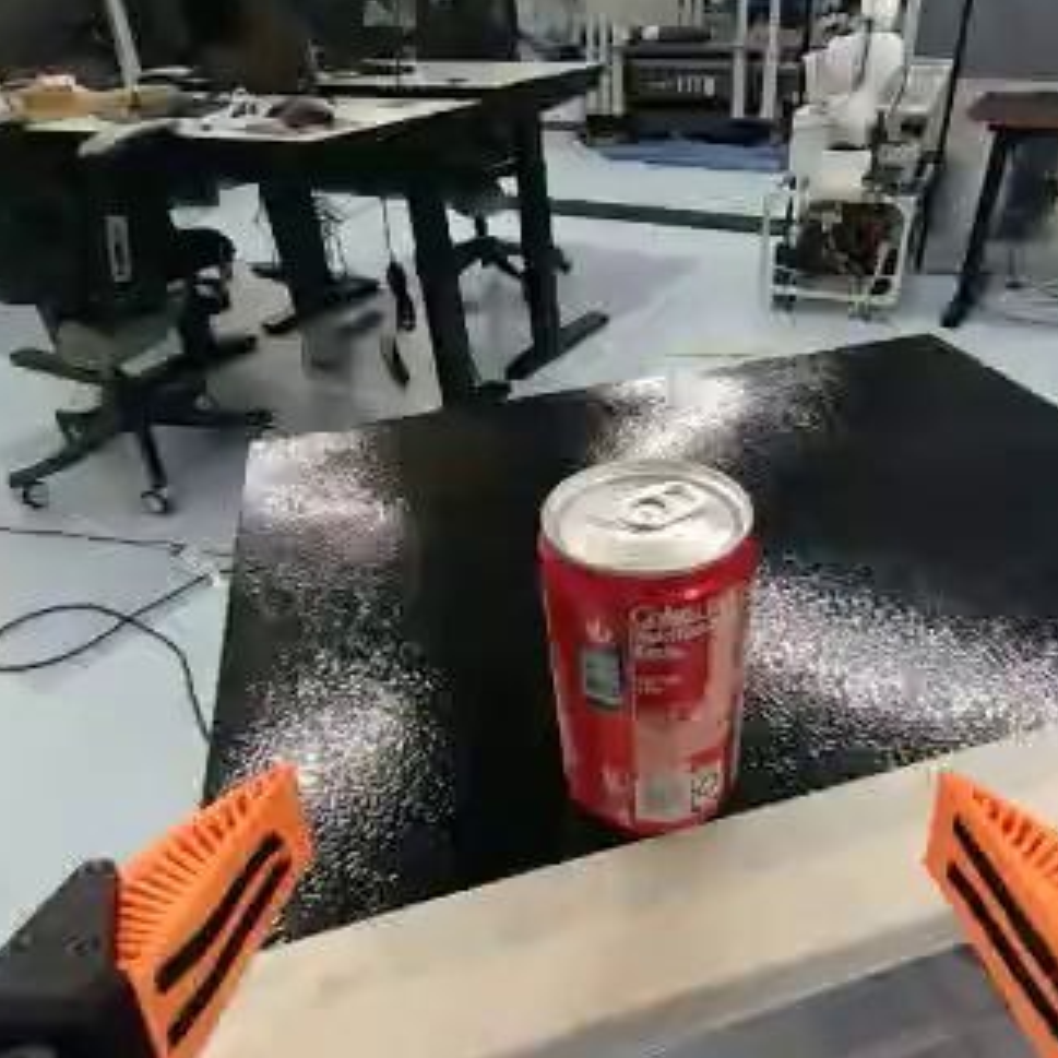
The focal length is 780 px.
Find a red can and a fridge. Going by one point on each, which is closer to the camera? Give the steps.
Red can: pixel (646, 660), depth ≈ 19.8 cm
Fridge: pixel (981, 542), depth ≈ 36.5 cm
Compare the depths: 19.8 < 36.5
Closer: red can
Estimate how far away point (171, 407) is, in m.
2.087
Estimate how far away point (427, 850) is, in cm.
24.6
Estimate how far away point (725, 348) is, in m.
2.664
